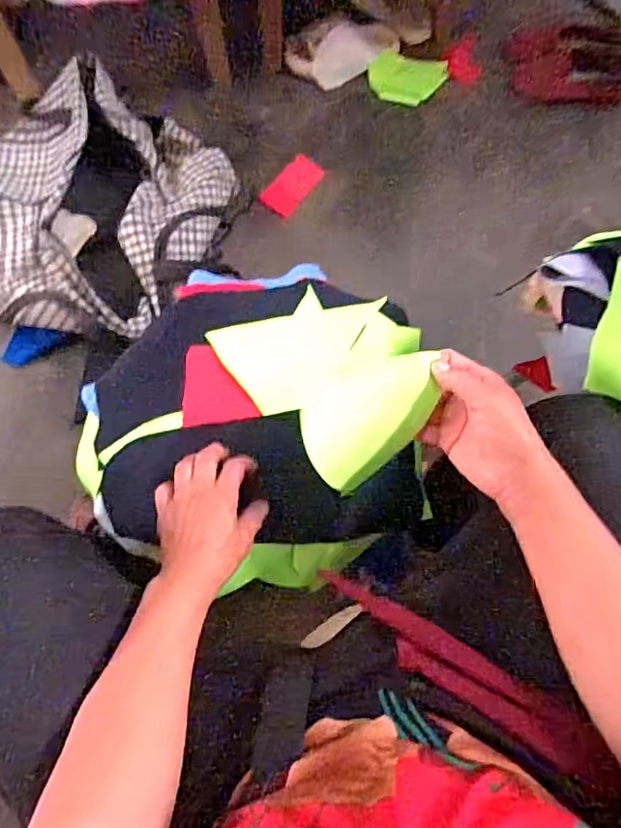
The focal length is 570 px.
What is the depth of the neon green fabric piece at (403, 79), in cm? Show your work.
Edge pixels: (367, 68), (445, 82)
Physical size ≈ 16.7 cm
Size in the image = √((445 - 367)² + (82 - 68)²) = 79 px
Distance from the camera = focal length × physical size / size in the image = 570 × 16.7 / 79 = 120.5 cm
